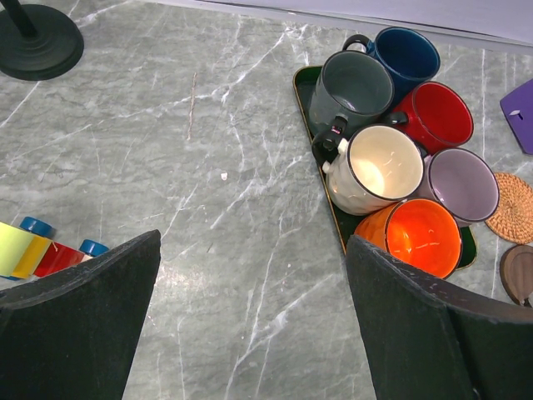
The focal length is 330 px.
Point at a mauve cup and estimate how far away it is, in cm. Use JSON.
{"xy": [460, 181], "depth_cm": 40.2}
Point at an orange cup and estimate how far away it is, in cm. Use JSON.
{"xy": [415, 229], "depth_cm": 38.6}
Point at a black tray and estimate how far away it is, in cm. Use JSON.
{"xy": [306, 77], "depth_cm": 46.5}
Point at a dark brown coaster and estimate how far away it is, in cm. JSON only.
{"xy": [517, 260], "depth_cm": 43.8}
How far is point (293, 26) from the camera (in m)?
0.509
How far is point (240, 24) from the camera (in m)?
0.491
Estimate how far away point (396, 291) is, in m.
0.091
